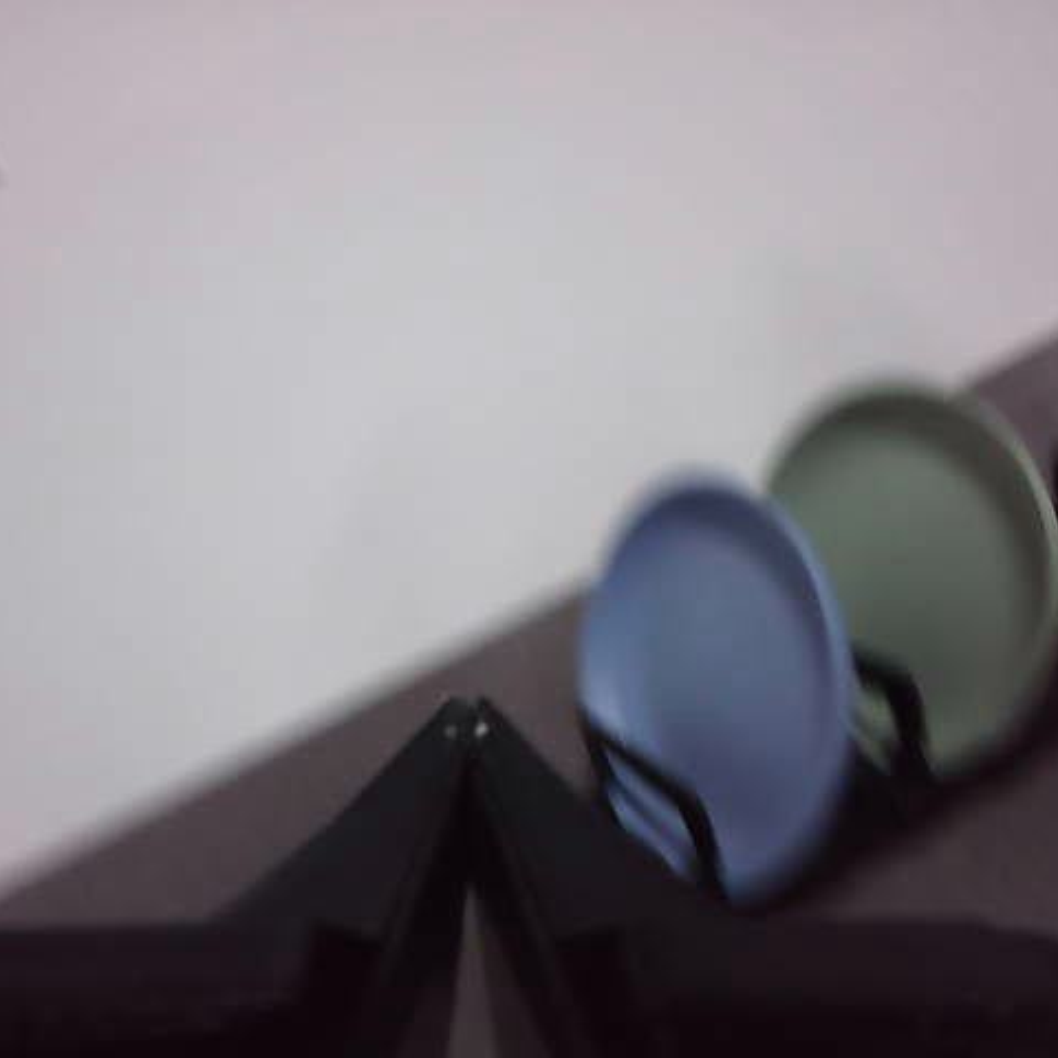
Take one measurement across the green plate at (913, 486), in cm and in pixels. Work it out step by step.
True size ≈ 17.9 cm
Opposite edges: (853, 390), (1029, 706)
Size in the image = √((1029 - 853)² + (706 - 390)²) = 362 px
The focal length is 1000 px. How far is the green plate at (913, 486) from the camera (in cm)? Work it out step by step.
Depth = focal length · true size / size in the image = 1000 · 17.9 / 362 = 49.4 cm
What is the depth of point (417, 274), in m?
0.751
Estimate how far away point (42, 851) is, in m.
0.727
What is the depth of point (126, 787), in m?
0.740
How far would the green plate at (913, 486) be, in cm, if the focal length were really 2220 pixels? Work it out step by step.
Depth = focal length · true size / size in the image = 2220 · 17.9 / 362 = 109.8 cm
